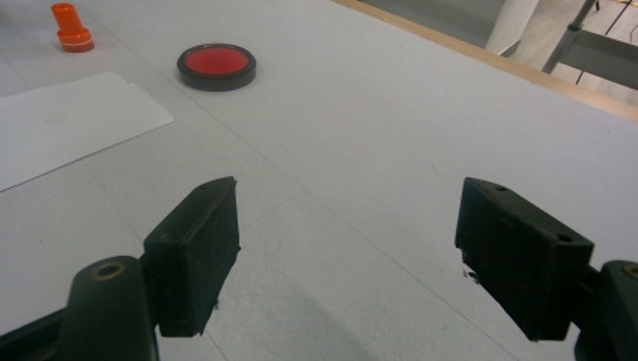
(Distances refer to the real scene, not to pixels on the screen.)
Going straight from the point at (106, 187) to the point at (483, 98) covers 0.32 metres.
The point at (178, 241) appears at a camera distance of 0.07 metres.
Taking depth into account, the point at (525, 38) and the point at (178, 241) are 2.56 metres apart.
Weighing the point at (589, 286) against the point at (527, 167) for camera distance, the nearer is the point at (589, 286).
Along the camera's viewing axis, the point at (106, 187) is 0.19 metres out.
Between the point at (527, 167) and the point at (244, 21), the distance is 0.34 metres.
